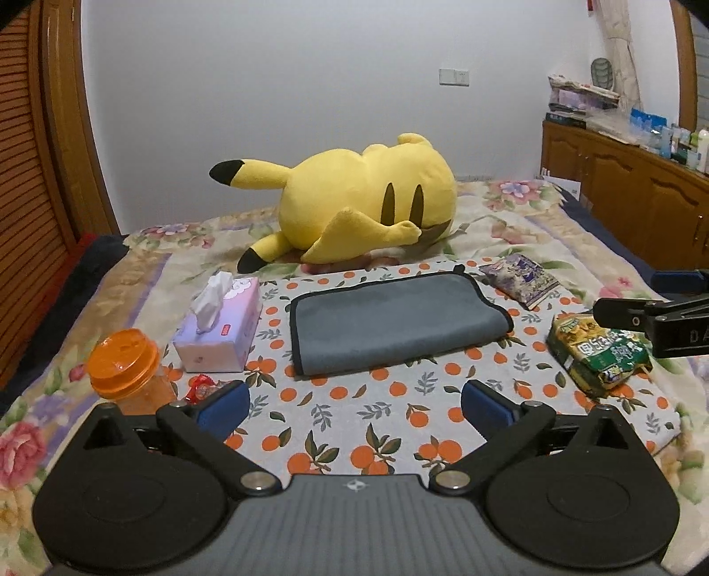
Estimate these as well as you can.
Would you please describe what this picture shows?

A black gripper with blue pads faces a surface covered with floral fabric, holding a yellow plush toy, a tissue box, a gray cloth with dark edging, an orange-lidded container and some snack packets, with wooden cabinets in the background.

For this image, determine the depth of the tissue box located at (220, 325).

39.5 centimetres

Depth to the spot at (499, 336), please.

42.0 centimetres

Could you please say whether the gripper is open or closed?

The gripper is open, with its two jaws spread apart.

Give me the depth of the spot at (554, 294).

50.4 centimetres

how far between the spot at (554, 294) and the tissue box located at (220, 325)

53.2 centimetres

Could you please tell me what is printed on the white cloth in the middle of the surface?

The white cloth is printed with orange fruits and leaves.

